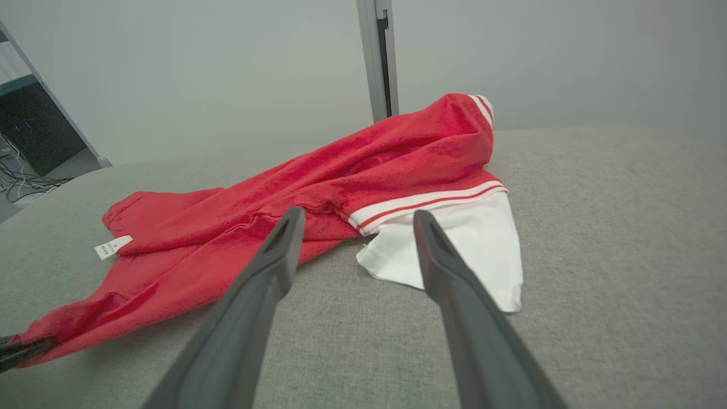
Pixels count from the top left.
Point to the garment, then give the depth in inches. (x=318, y=187), 9.1 inches
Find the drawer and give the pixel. Not in this picture
